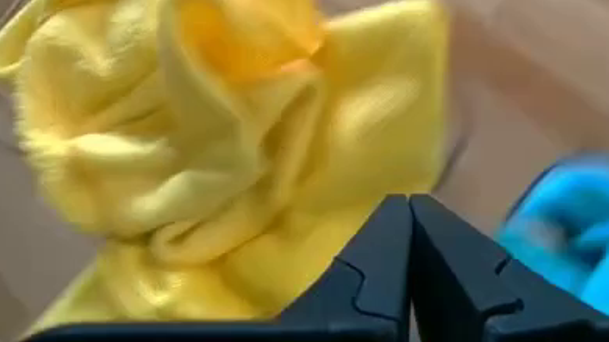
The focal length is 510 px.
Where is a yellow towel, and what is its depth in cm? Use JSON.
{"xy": [228, 117], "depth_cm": 22.1}
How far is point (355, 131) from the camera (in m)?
0.23
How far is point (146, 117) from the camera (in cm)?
24.8
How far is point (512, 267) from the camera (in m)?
0.07
